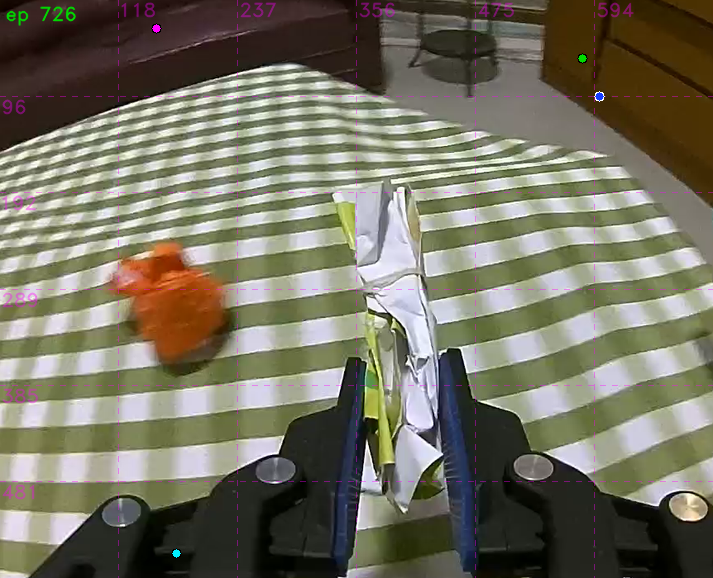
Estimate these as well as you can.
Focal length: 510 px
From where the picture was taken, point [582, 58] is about 1414 mm away.
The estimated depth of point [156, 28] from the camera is 1422 mm.
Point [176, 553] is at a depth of 68 mm.
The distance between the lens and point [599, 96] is 1413 mm.
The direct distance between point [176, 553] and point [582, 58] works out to 1735 mm.
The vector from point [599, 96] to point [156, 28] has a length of 1475 mm.
